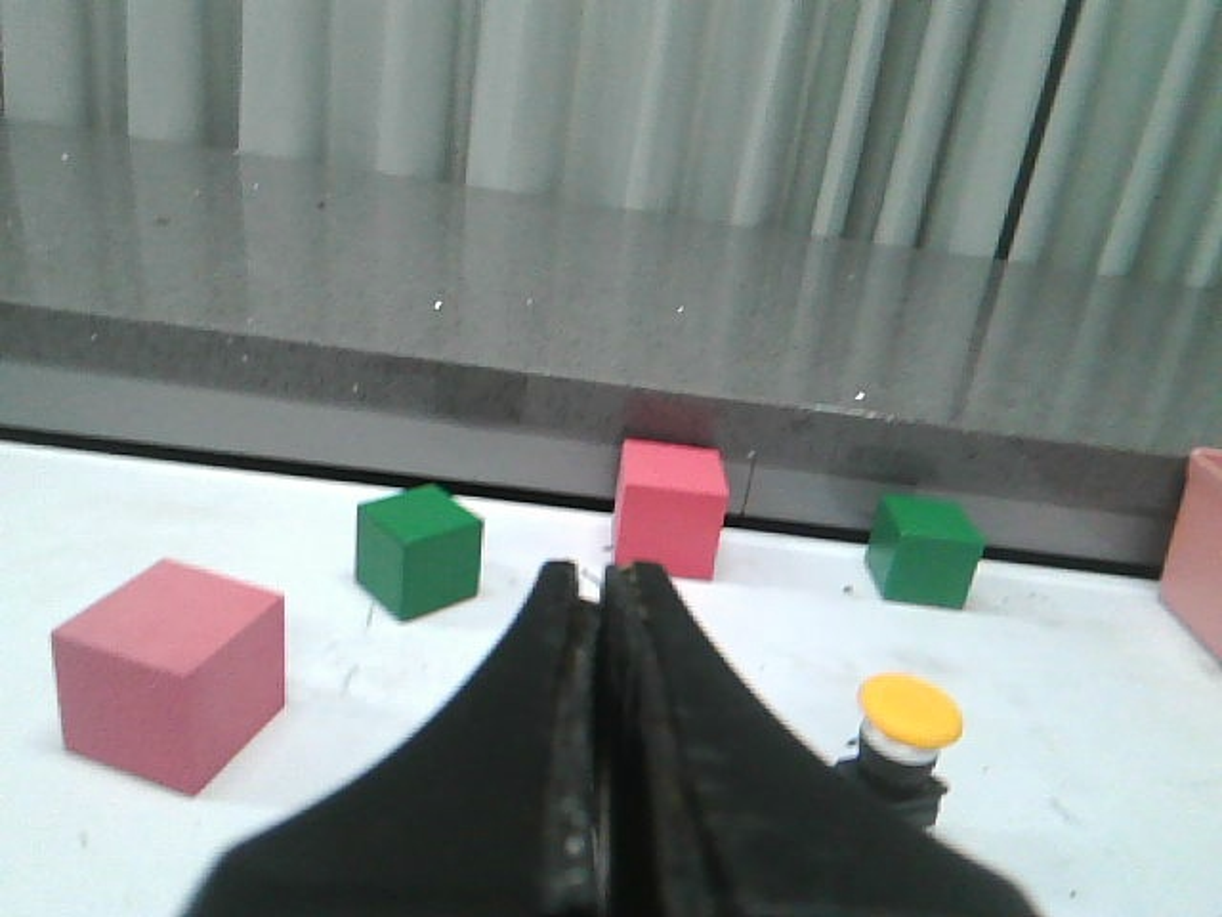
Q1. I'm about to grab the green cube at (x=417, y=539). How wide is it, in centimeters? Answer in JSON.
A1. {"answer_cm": 6.3}

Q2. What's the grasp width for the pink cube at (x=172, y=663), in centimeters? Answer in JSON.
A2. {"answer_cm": 9.5}

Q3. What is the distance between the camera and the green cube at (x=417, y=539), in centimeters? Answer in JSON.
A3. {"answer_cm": 46.2}

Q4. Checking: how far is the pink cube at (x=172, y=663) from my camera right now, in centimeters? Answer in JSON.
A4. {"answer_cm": 34.0}

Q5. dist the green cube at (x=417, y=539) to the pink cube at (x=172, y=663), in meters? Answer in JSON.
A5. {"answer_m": 0.140}

